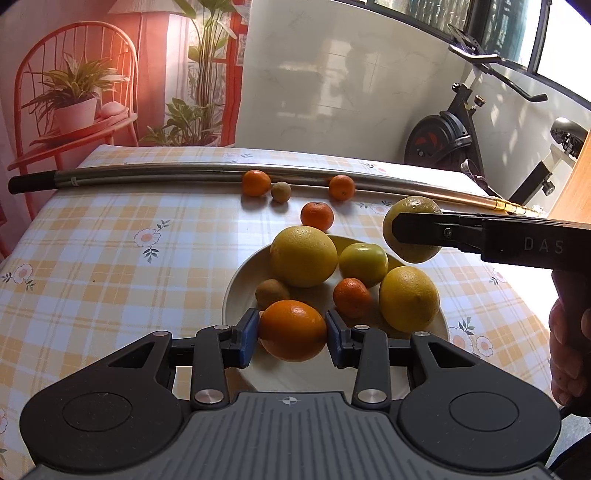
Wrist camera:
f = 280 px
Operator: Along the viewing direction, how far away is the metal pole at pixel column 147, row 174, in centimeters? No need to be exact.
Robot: About 35 cm.
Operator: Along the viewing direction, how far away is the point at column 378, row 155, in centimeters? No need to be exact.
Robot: About 156 cm.
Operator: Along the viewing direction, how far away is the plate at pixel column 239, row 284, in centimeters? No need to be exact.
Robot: About 22 cm.
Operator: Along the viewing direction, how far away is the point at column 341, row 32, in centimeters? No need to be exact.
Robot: About 105 cm.
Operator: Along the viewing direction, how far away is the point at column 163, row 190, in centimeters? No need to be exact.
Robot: About 35 cm.
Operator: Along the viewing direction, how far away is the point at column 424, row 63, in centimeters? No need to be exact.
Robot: About 116 cm.
